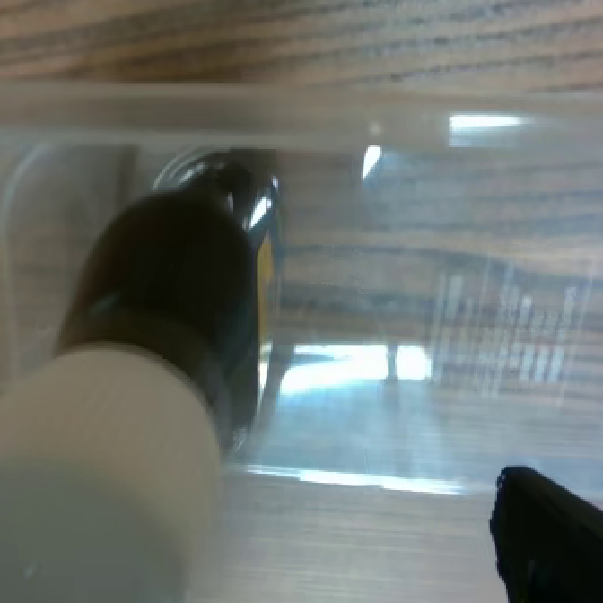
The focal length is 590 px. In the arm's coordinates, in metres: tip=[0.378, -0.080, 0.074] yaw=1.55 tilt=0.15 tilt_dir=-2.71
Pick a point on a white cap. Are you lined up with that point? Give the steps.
White cap: at (74, 492)
Going straight down, the gripper lands at: (265, 311)
Gap right in the picture ≈ -0.014 m
Gap up in the picture ≈ 0.024 m (as if seen from straight overhead; perspective puts the point's pixel below the landing spot)
Picture right, in the arm's axes = (cos(yaw), sin(yaw)) = (cos(1.55), sin(1.55)) = (0.021, 1.000)
Picture up, in the arm's axes = (-sin(yaw), cos(yaw)) = (-1.000, 0.021)
Move = gap right × picture right + gap up × picture up = -0.014 × (0.021, 1.000) + 0.024 × (-1.000, 0.021) = (-0.024, -0.013) m
Target = tip + move = (0.378, -0.080) + (-0.024, -0.013) = (0.354, -0.093) m
Length of the move = √((-0.024)² + (-0.013)²) = 0.027 m
Lined up (within 0.02 m)? 0.027 ≥ 0.02, so no
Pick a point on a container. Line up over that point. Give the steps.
Container: at (548, 314)
Going straight down, the gripper lands at: (265, 311)
Gap right in the picture ≈ 0.081 m
Gap up in the picture ≈ 0.002 m
Picture right, in the arm's axes = (cos(yaw), sin(yaw)) = (cos(1.55), sin(1.55)) = (0.021, 1.000)
Picture up, in the arm's axes = (-sin(yaw), cos(yaw)) = (-1.000, 0.021)
Move = gap right × picture right + gap up × picture up = 0.081 × (0.021, 1.000) + 0.002 × (-1.000, 0.021) = (0.000, 0.081) m
Target = tip + move = (0.378, -0.080) + (0.000, 0.081) = (0.378, 0.001) m
Length of the move = √(0.000² + 0.081²) = 0.081 m
Lined up before the move (within 0.02 m)? 0.081 ≥ 0.02, so no
